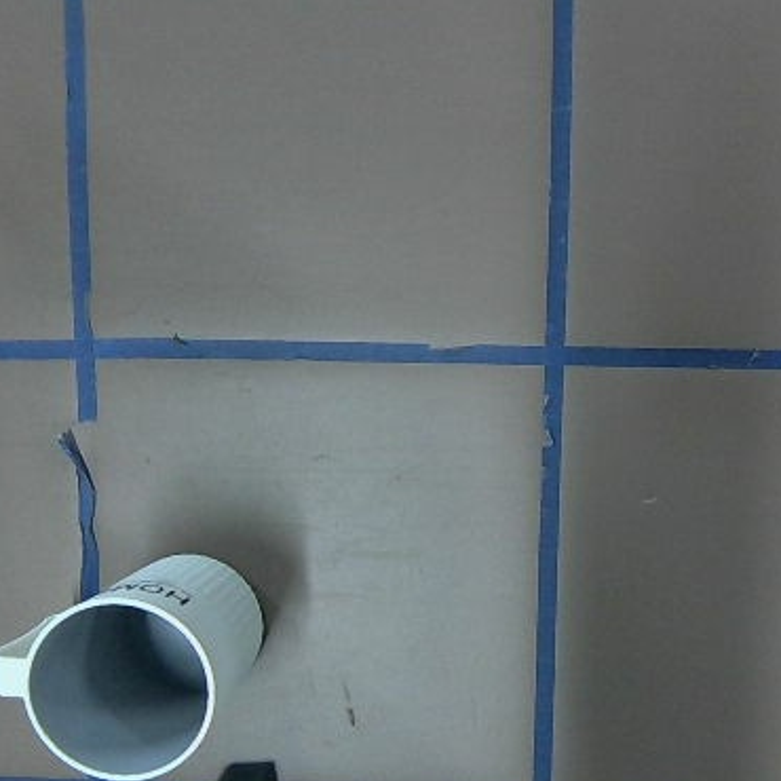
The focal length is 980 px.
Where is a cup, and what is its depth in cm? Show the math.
Location: (119, 676)
Edge pixels: (36, 730), (259, 616)
Apparent size = √((259 - 36)² + (730 - 616)²) = 250 px
Actual size ≈ 11.5 cm
Depth = focal length · actual size / apparent size = 980 · 11.5 / 250 = 45.1 cm
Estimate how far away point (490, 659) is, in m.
0.52
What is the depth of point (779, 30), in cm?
47.9
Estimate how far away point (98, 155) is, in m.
0.49
